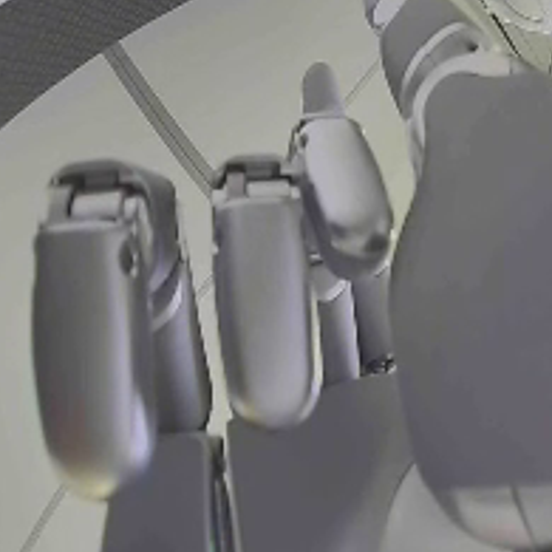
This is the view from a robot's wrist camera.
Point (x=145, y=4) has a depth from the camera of 35 cm.
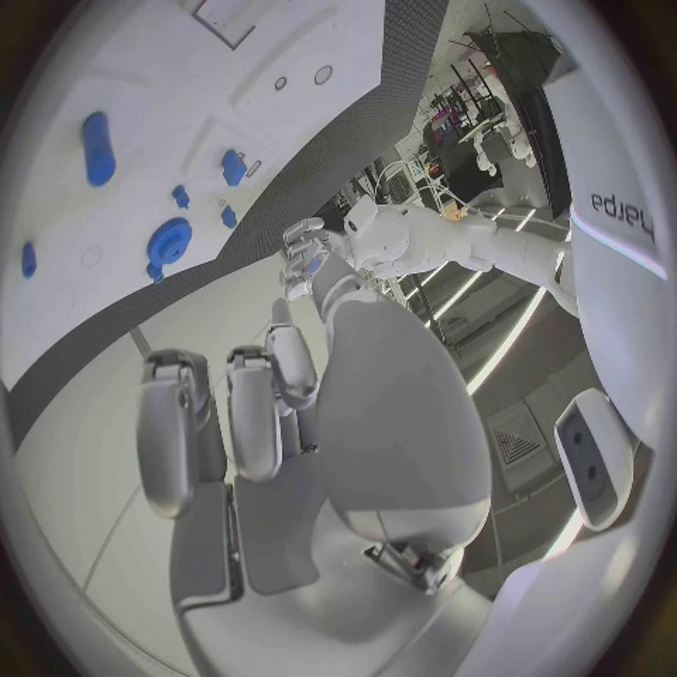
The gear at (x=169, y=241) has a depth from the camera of 17 cm.
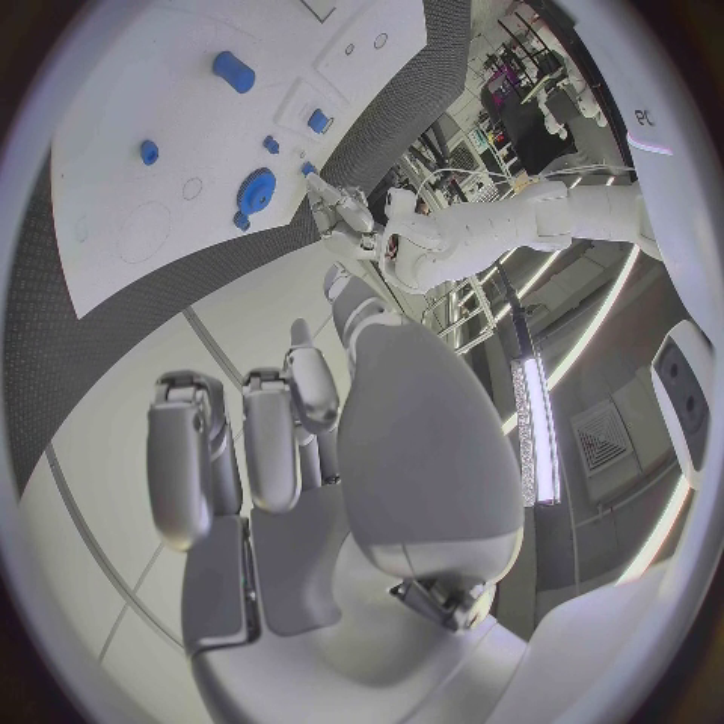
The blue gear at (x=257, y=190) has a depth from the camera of 22 cm.
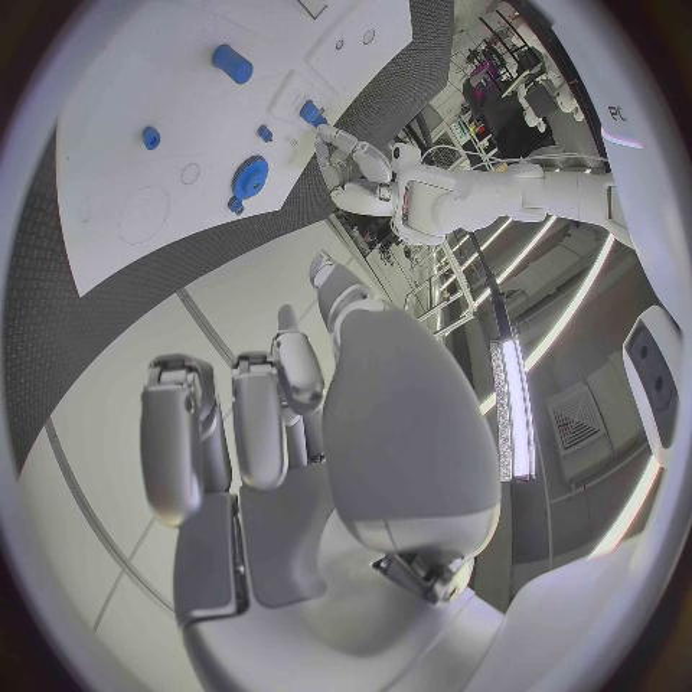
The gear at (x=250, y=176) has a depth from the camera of 22 cm.
